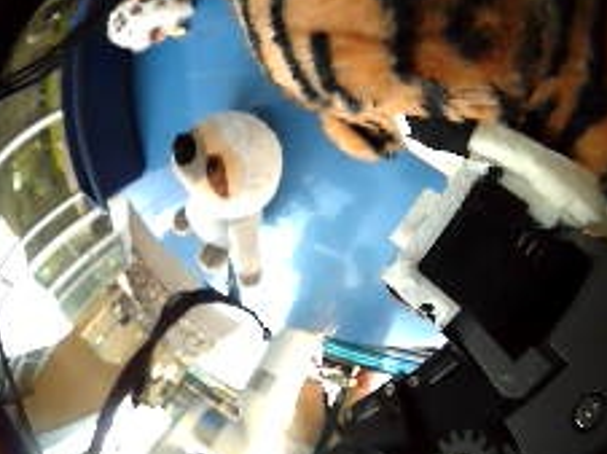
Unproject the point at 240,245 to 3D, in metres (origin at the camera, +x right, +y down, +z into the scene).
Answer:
(-0.052, 0.015, 0.167)

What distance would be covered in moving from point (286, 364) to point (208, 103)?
1.407ft

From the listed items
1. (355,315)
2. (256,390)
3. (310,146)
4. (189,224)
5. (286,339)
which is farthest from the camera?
(286,339)

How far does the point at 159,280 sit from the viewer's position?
347.1 cm

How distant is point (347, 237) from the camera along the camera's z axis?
0.190 meters

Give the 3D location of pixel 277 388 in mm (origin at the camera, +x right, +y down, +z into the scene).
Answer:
(-57, 298, 318)

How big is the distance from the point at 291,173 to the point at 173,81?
0.185m

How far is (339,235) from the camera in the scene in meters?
0.193

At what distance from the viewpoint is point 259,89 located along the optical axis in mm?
150

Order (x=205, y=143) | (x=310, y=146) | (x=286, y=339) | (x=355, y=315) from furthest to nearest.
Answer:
(x=286, y=339) → (x=355, y=315) → (x=310, y=146) → (x=205, y=143)

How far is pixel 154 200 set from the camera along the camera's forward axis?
34.0cm

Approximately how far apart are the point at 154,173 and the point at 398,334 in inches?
17.66

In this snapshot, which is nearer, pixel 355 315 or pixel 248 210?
pixel 248 210

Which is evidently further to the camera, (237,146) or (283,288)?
(283,288)

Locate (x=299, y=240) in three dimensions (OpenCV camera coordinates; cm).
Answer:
(-0.5, 1.4, 22.1)

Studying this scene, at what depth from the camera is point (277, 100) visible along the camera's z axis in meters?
0.148

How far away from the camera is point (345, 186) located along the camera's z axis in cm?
16.3

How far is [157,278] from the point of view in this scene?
3480 mm

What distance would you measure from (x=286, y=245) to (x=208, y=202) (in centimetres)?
11.1

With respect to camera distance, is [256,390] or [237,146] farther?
[256,390]

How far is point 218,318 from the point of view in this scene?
268.1 cm

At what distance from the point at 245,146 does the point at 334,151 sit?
66mm

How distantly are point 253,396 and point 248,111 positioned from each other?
428 millimetres
